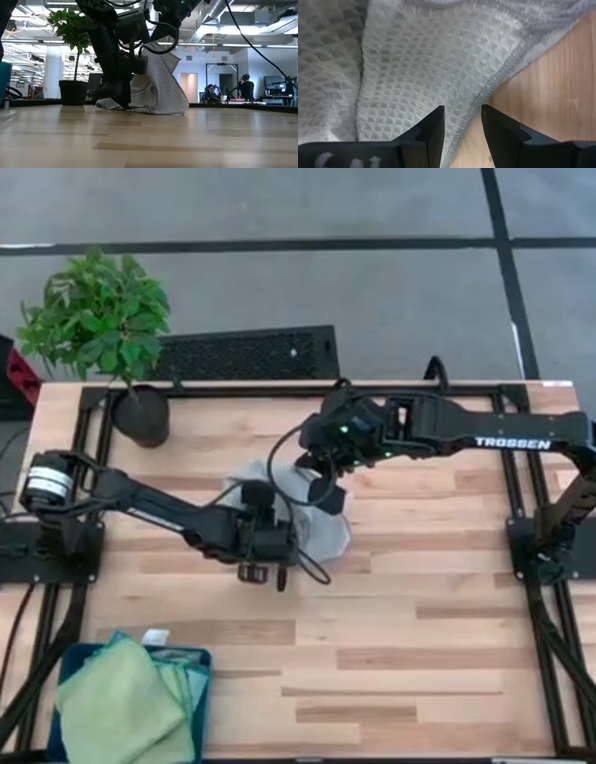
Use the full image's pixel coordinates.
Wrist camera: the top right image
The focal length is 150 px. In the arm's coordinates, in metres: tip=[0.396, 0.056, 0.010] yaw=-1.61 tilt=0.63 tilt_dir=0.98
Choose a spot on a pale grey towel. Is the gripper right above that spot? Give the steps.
Pale grey towel: pixel (428, 70)
Where the gripper would land: (465, 110)
Offset right in the picture ≈ -0.029 m
Offset up in the picture ≈ 0.031 m
Picture right, in the arm's axes = (cos(yaw), sin(yaw)) = (cos(-1.61), sin(-1.61)) = (-0.039, -0.999)
Picture up, in the arm's axes = (-sin(yaw), cos(yaw)) = (0.999, -0.039)
Move = offset right × picture right + offset up × picture up = -0.029 × (-0.039, -0.999) + 0.031 × (0.999, -0.039) = (0.032, 0.028) m
Target = tip + move = (0.396, 0.056) + (0.032, 0.028) = (0.428, 0.084) m
Distance to move = √(0.032² + 0.028²) = 0.043 m
Lined up (within 0.02 m)? 0.043 ≥ 0.02, so no
